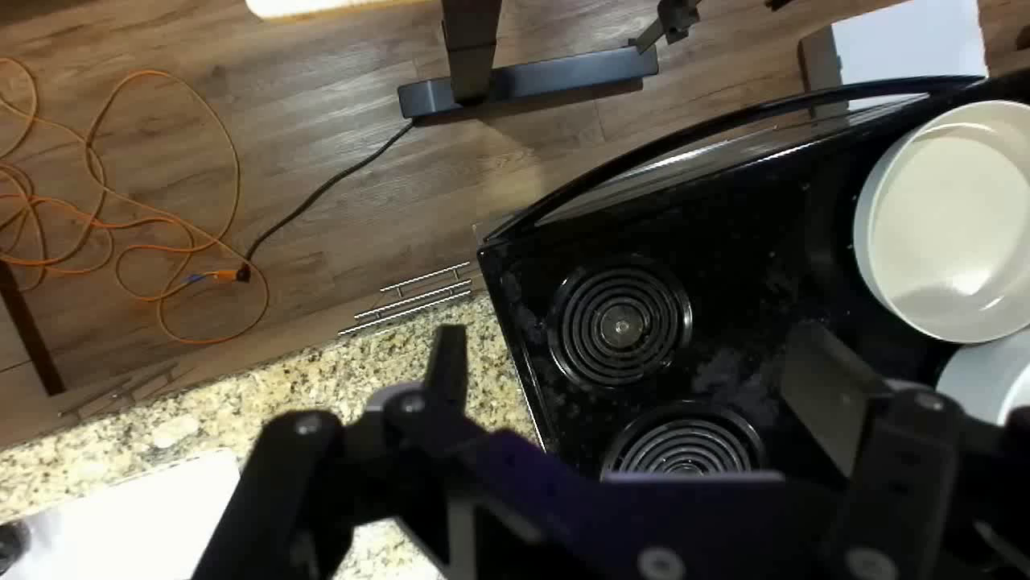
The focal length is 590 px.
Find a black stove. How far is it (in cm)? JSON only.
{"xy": [749, 266], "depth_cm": 71.7}
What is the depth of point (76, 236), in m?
1.51
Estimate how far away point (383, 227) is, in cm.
156.7
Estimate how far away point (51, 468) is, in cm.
75.0
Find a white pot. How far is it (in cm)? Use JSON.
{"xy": [958, 221], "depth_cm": 74.0}
